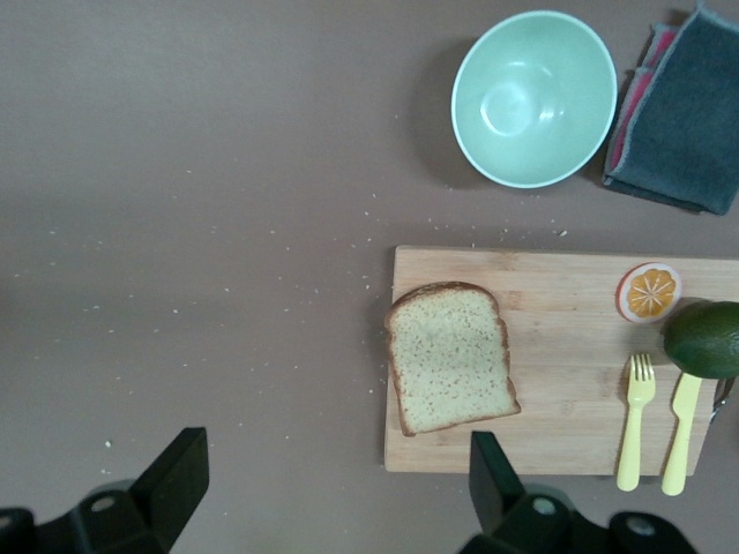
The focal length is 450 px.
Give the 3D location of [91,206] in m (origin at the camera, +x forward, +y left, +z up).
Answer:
(0.392, 0.248, 0.065)

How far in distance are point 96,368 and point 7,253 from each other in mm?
132

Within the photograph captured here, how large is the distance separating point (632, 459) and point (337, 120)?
44.2 cm

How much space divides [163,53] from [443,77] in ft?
0.747

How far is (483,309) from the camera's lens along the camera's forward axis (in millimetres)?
391

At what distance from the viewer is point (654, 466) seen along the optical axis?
1.521 ft

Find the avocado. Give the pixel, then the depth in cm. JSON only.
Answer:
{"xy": [704, 338], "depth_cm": 36.5}

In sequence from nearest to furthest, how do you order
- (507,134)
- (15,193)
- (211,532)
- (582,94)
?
1. (582,94)
2. (507,134)
3. (15,193)
4. (211,532)

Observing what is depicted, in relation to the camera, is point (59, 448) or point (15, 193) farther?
point (59, 448)

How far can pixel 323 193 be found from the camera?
0.391m

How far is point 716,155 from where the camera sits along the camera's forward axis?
14.49 inches

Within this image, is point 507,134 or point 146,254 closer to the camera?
point 507,134

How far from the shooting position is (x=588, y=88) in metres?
0.328

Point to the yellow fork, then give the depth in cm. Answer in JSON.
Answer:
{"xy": [632, 421], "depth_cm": 44.2}

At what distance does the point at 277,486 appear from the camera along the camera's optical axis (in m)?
0.483

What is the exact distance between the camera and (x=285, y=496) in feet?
1.600

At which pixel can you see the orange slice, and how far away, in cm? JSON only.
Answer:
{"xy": [648, 291], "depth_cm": 40.1}

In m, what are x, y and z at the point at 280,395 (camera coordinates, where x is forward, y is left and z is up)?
(0.450, 0.093, -0.117)

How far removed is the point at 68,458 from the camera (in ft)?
1.545

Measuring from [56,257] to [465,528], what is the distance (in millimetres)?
507
